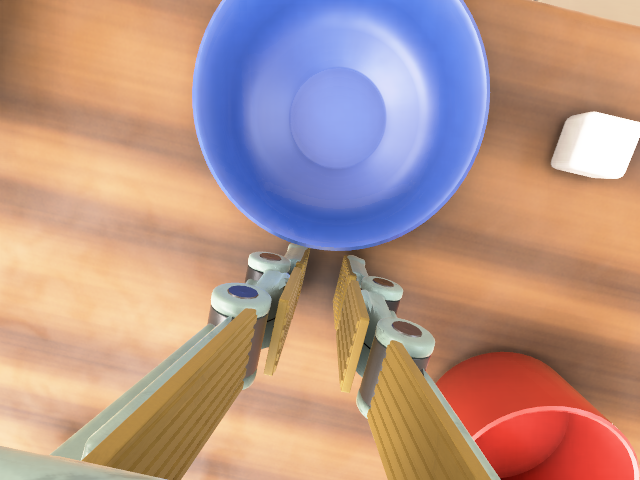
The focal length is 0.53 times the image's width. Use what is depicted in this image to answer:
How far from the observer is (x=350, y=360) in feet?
0.433

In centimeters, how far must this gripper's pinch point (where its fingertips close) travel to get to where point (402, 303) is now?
6.0

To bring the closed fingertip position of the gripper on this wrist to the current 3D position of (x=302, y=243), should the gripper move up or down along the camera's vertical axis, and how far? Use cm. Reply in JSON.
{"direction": "up", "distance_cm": 2.5}

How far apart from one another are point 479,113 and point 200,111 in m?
0.123

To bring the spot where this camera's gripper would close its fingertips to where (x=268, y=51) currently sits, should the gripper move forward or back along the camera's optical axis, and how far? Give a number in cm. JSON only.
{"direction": "back", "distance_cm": 2.0}

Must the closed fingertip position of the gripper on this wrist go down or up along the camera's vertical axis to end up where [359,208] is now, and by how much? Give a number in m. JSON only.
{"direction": "up", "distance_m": 0.044}

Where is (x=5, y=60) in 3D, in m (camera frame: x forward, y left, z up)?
(0.201, 0.181, 0.103)

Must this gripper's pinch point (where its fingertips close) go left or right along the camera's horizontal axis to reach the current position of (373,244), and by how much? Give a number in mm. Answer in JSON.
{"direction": "right", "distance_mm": 25}

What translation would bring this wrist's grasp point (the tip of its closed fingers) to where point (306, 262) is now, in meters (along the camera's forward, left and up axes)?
(0.002, 0.008, 0.014)

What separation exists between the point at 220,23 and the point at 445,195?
0.123 metres

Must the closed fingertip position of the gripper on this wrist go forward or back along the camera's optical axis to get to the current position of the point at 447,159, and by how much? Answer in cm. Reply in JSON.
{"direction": "back", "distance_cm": 3.0}

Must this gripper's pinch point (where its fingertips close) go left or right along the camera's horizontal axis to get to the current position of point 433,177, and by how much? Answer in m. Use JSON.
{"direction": "right", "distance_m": 0.056}

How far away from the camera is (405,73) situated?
7.18 inches

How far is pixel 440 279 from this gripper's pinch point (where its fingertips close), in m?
0.078

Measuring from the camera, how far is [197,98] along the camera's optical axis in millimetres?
153

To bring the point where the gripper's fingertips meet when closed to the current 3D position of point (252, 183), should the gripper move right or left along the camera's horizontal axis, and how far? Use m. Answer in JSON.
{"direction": "left", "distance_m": 0.035}

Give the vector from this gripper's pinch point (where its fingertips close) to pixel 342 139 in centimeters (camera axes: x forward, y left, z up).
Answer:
(-0.1, -1.2, 8.3)

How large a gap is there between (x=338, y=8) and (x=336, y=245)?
4.59 inches

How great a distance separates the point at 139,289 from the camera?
8.96 inches

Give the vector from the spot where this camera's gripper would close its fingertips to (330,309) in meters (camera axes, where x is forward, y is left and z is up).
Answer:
(0.028, -0.006, -0.019)
